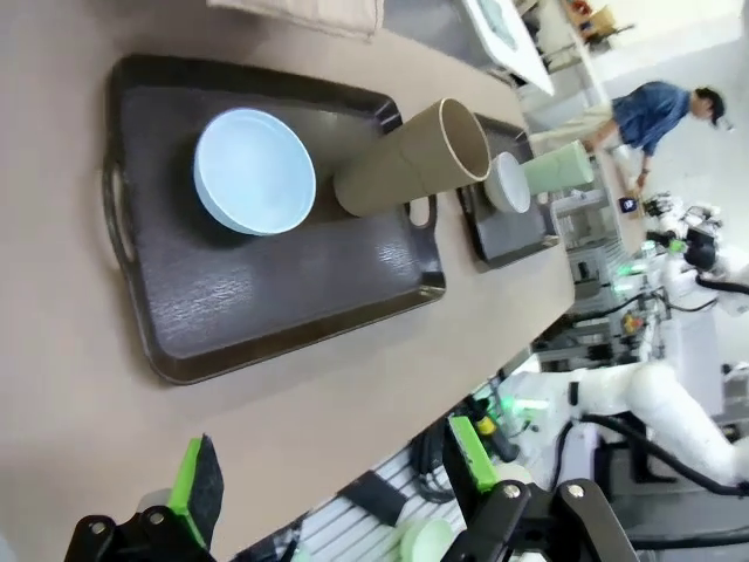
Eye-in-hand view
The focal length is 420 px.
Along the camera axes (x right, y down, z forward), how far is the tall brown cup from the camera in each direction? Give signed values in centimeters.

(4.1, -12.0, 38.4)

